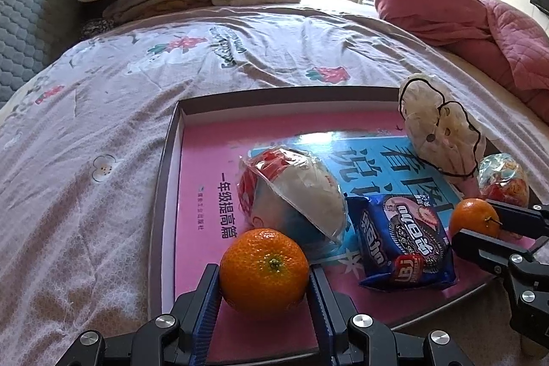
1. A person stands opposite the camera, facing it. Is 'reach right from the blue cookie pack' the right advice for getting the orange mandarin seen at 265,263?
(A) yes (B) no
(A)
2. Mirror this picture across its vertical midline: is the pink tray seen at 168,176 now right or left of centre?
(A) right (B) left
(A)
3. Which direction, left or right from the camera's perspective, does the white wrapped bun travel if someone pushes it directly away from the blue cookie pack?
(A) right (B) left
(B)
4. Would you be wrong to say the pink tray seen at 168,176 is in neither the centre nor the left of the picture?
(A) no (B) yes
(B)
